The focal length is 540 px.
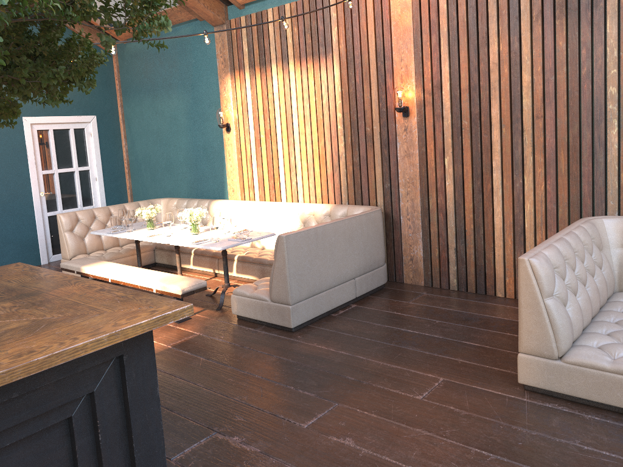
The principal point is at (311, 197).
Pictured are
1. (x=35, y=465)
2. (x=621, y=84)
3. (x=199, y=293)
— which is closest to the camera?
(x=35, y=465)

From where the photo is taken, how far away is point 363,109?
232 inches

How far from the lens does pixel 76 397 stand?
82.4 inches

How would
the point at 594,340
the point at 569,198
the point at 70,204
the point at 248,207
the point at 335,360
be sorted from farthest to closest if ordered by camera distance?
the point at 70,204 > the point at 248,207 > the point at 569,198 > the point at 335,360 > the point at 594,340

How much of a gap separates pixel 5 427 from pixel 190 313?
0.76m

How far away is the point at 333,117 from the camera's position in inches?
243

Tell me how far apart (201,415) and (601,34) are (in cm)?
416

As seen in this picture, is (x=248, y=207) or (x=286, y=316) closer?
(x=286, y=316)

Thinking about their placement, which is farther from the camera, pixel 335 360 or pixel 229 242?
pixel 229 242

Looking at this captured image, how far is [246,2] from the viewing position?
22.3 ft

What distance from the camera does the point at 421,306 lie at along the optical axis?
5067 mm

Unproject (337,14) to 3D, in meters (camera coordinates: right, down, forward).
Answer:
(0.29, -2.01, 5.95)

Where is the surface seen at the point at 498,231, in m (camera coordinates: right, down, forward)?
(1.78, 0.33, 5.11)

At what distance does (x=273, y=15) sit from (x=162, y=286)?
355 cm

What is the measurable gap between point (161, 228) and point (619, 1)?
5.19m

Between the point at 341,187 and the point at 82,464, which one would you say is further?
the point at 341,187

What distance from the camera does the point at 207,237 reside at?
5.69 m

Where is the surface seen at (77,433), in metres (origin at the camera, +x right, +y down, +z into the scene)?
(-0.93, 0.94, 2.14)

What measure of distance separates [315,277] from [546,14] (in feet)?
9.90

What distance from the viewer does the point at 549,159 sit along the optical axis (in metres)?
4.73

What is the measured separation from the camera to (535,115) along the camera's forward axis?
15.6 feet

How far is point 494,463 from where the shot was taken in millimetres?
2673

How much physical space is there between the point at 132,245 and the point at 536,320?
5663mm
